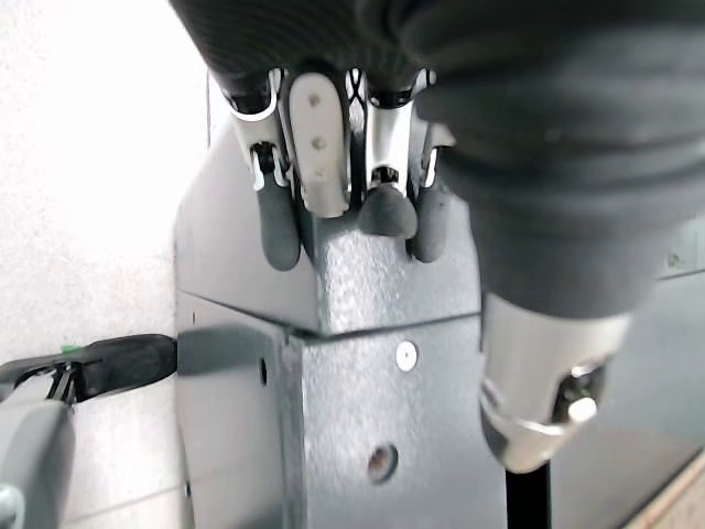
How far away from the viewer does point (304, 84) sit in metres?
0.077

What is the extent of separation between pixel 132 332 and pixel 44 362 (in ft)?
0.329

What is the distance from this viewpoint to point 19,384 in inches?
15.61

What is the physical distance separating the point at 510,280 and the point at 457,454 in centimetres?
11.3

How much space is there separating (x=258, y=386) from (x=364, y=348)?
0.195 ft

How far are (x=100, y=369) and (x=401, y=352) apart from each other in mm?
473

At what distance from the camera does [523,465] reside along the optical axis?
78mm

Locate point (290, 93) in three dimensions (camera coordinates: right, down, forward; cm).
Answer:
(-1.6, -4.3, 7.8)

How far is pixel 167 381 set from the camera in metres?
0.510

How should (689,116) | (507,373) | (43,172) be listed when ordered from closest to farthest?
(689,116)
(507,373)
(43,172)

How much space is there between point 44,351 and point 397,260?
1.788ft

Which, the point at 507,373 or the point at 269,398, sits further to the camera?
the point at 269,398

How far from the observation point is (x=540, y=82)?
4.4 cm

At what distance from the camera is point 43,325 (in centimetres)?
45.2

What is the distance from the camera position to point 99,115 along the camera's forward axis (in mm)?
478

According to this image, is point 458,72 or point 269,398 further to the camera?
point 269,398

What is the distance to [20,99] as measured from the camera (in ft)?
1.443

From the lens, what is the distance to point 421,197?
0.404 ft

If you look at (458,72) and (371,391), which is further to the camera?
(371,391)

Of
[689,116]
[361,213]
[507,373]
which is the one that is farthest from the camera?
[361,213]

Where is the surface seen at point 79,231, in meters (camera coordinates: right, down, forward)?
(-0.380, -0.071, 0.468)

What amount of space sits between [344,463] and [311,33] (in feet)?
0.407

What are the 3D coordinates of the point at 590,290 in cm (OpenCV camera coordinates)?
(3.6, 0.1, 5.4)
